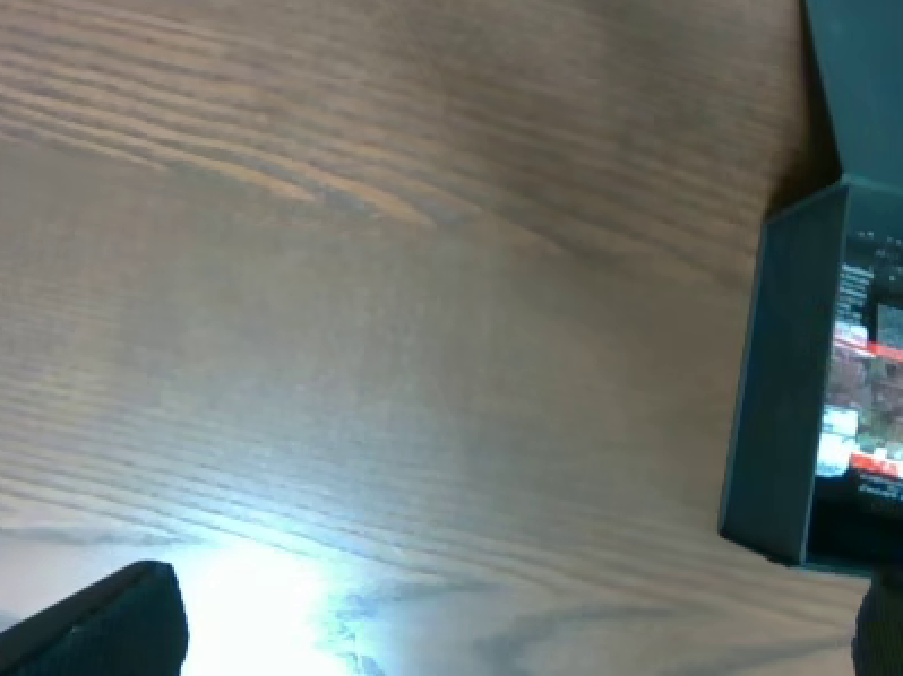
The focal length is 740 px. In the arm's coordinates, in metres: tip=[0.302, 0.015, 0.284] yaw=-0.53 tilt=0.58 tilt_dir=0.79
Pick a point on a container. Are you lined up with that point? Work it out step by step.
Container: pixel (781, 421)
Where the gripper would land: (421, 462)
Gap right in the image ≈ 0.176 m
Gap up in the image ≈ 0.023 m
Image right, in the arm's axes = (cos(yaw), sin(yaw)) = (cos(-0.53), sin(-0.53)) = (0.863, -0.506)
Image up, in the arm's axes = (-sin(yaw), cos(yaw)) = (0.506, 0.863)
Move = gap right × image right + gap up × image up = 0.176 × (0.863, -0.506) + 0.023 × (0.506, 0.863) = (0.164, -0.069) m
Target = tip + move = (0.302, 0.015) + (0.164, -0.069) = (0.466, -0.054) m
Distance to move = √(0.164² + (-0.069)²) = 0.178 m
Lined up (within 0.02 m)? 0.178 ≥ 0.02, so no
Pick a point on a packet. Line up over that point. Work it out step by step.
Packet: pixel (897, 378)
Where the gripper would land: (421, 462)
Gap right in the image ≈ 0.262 m
Gap up in the image ≈ 0.047 m
Image right, in the arm's axes = (cos(yaw), sin(yaw)) = (cos(-0.53), sin(-0.53)) = (0.863, -0.506)
Image up, in the arm's axes = (-sin(yaw), cos(yaw)) = (0.506, 0.863)
Move = gap right × image right + gap up × image up = 0.262 × (0.863, -0.506) + 0.047 × (0.506, 0.863) = (0.250, -0.092) m
Target = tip + move = (0.302, 0.015) + (0.250, -0.092) = (0.552, -0.077) m
Distance to move = √(0.250² + (-0.092)²) = 0.266 m
Lined up before the move (within 0.02 m)? 0.266 ≥ 0.02, so no
